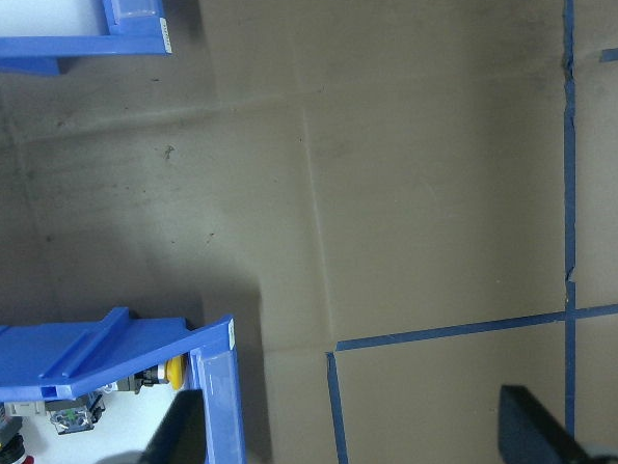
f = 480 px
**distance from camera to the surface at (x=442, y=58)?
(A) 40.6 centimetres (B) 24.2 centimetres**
(A) 40.6 centimetres

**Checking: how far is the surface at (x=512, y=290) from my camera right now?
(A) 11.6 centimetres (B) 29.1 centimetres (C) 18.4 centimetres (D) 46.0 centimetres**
(D) 46.0 centimetres

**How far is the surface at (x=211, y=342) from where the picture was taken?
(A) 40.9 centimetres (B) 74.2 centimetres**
(A) 40.9 centimetres

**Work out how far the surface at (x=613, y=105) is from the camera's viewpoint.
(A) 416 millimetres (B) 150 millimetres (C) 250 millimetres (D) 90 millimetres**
(A) 416 millimetres

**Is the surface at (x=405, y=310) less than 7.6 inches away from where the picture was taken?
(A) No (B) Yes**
(A) No

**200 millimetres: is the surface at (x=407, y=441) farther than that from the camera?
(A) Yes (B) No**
(A) Yes

